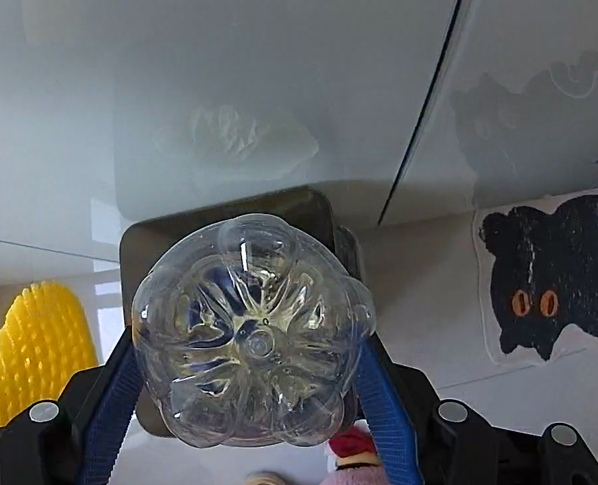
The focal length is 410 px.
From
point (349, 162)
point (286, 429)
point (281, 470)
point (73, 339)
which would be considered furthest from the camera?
point (281, 470)

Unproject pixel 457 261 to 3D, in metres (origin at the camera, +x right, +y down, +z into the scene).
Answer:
(0.270, 0.034, 0.654)

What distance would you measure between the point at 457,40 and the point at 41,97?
168mm

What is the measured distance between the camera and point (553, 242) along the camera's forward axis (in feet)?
2.078

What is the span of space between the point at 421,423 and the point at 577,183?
0.652 metres

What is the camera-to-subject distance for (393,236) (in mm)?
670

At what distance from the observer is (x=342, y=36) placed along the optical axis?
13.4 cm

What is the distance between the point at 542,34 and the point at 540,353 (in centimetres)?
64.4

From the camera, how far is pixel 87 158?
0.650ft

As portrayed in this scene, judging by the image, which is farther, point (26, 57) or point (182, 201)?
point (182, 201)

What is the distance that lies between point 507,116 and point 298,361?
224 millimetres

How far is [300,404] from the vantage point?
0.098 metres

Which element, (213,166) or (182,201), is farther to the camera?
(182,201)

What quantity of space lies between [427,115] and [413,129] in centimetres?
1.9

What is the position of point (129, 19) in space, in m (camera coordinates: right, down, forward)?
(-0.050, -0.069, 0.103)

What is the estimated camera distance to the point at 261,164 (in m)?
0.261

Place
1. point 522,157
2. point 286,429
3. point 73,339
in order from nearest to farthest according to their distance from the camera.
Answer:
point 286,429
point 73,339
point 522,157

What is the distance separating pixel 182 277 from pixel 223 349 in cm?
2.2

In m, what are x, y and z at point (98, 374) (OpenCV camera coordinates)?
(-0.048, 0.033, 0.087)

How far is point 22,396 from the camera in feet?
0.412

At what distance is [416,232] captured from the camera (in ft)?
2.188

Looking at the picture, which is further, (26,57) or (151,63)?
(151,63)

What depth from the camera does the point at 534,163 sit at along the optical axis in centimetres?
37.3
